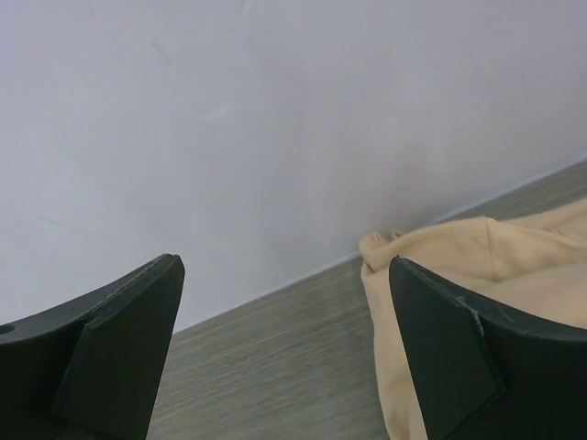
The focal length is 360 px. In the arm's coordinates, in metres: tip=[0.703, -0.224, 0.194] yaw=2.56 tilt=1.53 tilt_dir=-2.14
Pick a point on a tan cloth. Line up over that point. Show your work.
Tan cloth: at (526, 261)
Going straight down, the gripper lands at: (385, 361)
Error right in the picture ≈ 0.112 m
Error up in the picture ≈ 0.056 m
Picture right, in the arm's axes = (cos(yaw), sin(yaw)) = (cos(2.56), sin(2.56)) = (-0.836, 0.549)
Picture up, in the arm's axes = (-sin(yaw), cos(yaw)) = (-0.549, -0.836)
Move = error right × picture right + error up × picture up = 0.112 × (-0.836, 0.549) + 0.056 × (-0.549, -0.836) = (-0.124, 0.015) m
Target = tip + move = (0.703, -0.224) + (-0.124, 0.015) = (0.579, -0.209) m
Length of the move = √((-0.124)² + 0.015²) = 0.125 m
Lined up to begin with (within 0.02 m)? 0.125 ≥ 0.02, so no
